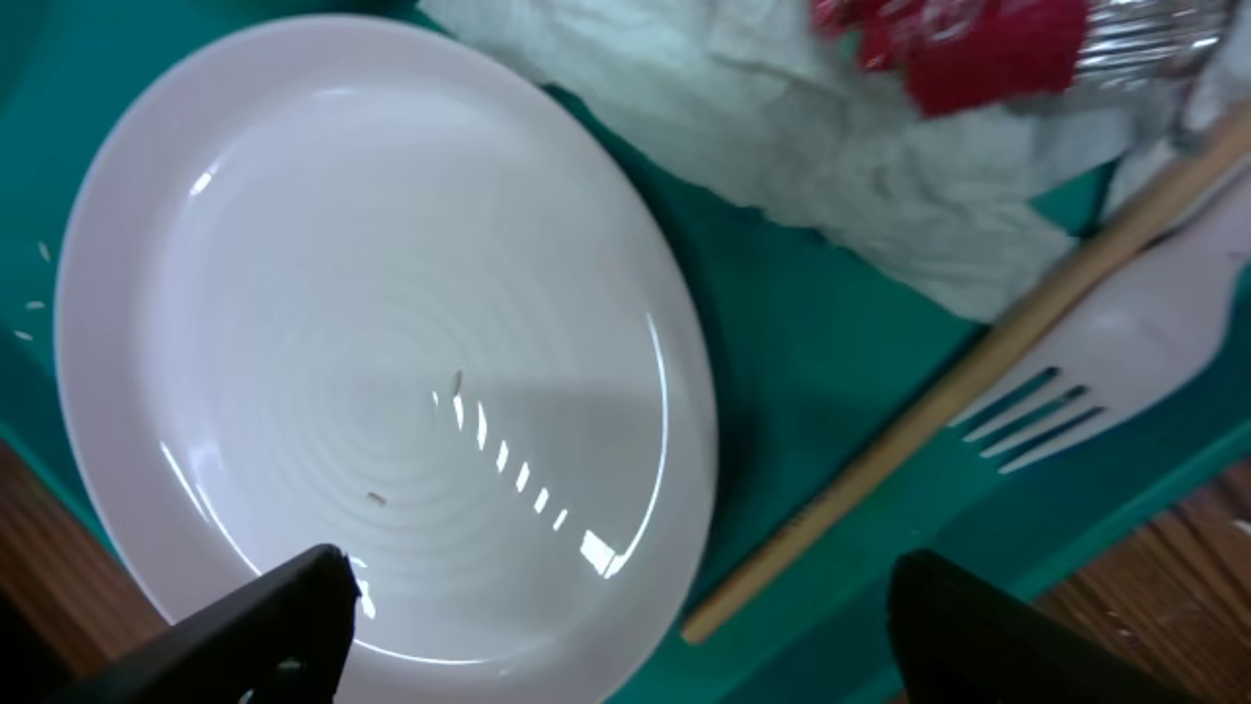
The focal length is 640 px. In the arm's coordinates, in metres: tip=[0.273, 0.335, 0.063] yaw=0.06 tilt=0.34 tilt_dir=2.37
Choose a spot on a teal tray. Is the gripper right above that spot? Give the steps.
Teal tray: at (831, 343)
Going straight down, the gripper lands at: (676, 459)
Error right in the picture ~ 0.034 m
Error up in the picture ~ 0.027 m
Picture right, in the arm's axes = (cos(yaw), sin(yaw)) = (cos(0.06), sin(0.06)) = (0.998, 0.060)
Picture up, in the arm's axes = (-sin(yaw), cos(yaw)) = (-0.060, 0.998)
Move = error right * picture right + error up * picture up = 0.034 * (0.998, 0.060) + 0.027 * (-0.060, 0.998) = (0.032, 0.029) m
New position = tip + move = (0.273, 0.335) + (0.032, 0.029) = (0.305, 0.364) m
Length of the move = sqrt(0.032**2 + 0.029**2) = 0.043 m
Lined up (within 0.02 m)? 0.043 >= 0.02, so no
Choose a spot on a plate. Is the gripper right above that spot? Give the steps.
Plate: at (384, 362)
Going straight down, the gripper lands at: (676, 459)
Error right in the picture ~ -0.082 m
Error up in the picture ~ 0.016 m
Picture right, in the arm's axes = (cos(yaw), sin(yaw)) = (cos(0.06), sin(0.06)) = (0.998, 0.060)
Picture up, in the arm's axes = (-sin(yaw), cos(yaw)) = (-0.060, 0.998)
Move = error right * picture right + error up * picture up = -0.082 * (0.998, 0.060) + 0.016 * (-0.060, 0.998) = (-0.083, 0.011) m
New position = tip + move = (0.273, 0.335) + (-0.083, 0.011) = (0.190, 0.346) m
Length of the move = sqrt((-0.083)**2 + 0.011**2) = 0.084 m
Lined up (within 0.02 m)? 0.084 >= 0.02, so no
